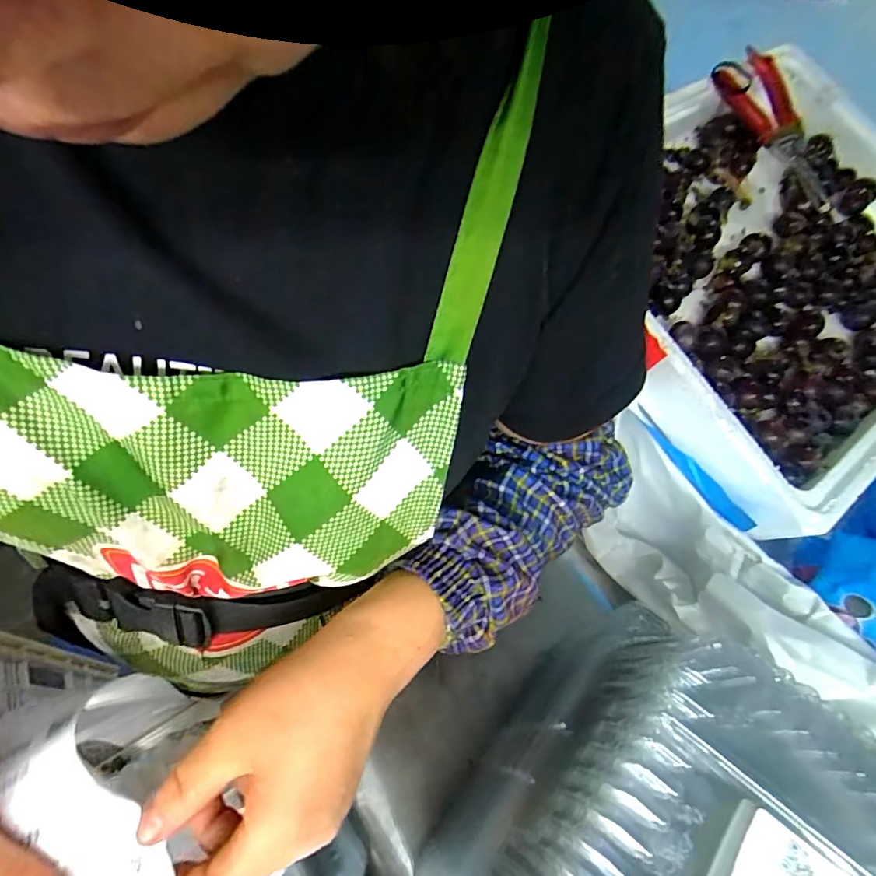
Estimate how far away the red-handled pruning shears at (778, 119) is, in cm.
49.5
